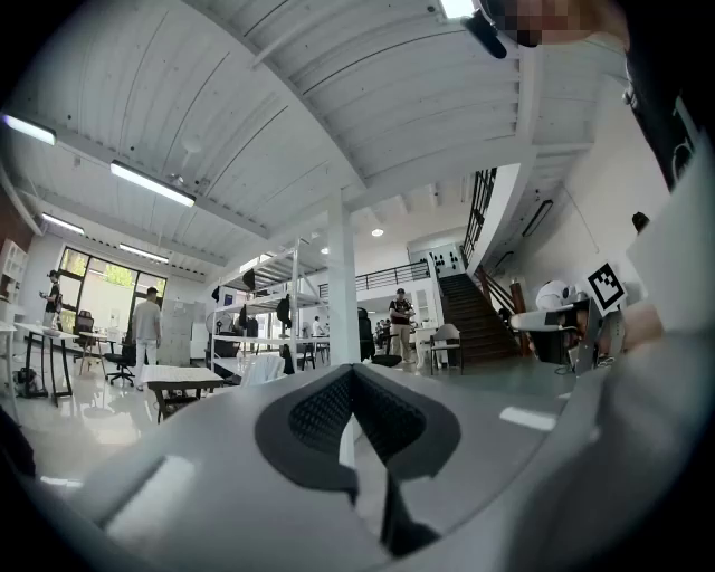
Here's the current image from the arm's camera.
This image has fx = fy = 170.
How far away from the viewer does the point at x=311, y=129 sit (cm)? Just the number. 115
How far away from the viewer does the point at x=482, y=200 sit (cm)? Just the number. 317
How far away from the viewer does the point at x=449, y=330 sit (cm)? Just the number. 270
